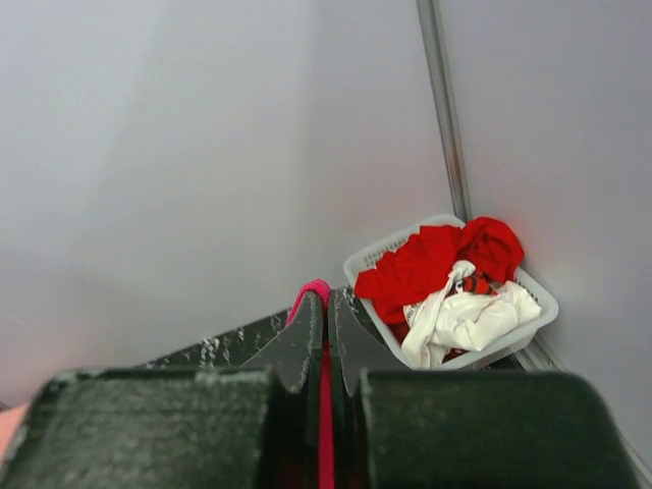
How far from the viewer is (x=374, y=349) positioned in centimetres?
9.0

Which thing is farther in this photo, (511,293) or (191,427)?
(511,293)

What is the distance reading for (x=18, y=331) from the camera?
85.6 cm

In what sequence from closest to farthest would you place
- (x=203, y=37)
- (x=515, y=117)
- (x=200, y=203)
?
(x=515, y=117)
(x=203, y=37)
(x=200, y=203)

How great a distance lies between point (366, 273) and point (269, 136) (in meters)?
0.310

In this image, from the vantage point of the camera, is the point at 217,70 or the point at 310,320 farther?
the point at 217,70

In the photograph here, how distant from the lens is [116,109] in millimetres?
645

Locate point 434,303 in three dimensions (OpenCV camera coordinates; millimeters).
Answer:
(166, 86, 635)

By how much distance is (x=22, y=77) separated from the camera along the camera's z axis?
0.596 metres

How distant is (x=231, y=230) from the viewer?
81.4cm

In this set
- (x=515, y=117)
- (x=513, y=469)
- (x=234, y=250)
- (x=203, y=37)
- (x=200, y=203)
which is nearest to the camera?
(x=513, y=469)

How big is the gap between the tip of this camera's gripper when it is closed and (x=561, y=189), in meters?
0.476

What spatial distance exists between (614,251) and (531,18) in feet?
0.925

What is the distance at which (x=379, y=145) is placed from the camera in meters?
0.767

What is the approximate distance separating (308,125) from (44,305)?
66.5 centimetres

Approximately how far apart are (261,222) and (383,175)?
0.871ft

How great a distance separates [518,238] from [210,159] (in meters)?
0.559

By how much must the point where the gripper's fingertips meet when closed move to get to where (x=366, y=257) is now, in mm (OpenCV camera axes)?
(79, -1, 714)

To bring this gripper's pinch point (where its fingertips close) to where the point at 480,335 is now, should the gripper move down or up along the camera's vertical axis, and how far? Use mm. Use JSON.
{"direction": "down", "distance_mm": 109}

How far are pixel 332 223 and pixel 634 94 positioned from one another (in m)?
0.567

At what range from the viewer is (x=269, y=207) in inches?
31.53

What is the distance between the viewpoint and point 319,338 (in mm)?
99

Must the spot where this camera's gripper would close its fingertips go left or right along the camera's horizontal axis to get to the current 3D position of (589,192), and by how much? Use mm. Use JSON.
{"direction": "right", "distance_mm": 303}

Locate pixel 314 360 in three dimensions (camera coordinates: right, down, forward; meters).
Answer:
(-0.003, 0.024, 0.085)

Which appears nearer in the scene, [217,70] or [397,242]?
[217,70]

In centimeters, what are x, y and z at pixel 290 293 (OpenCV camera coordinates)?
(-9.2, 10.6, 94.0)

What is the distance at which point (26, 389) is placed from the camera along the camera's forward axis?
0.955 metres
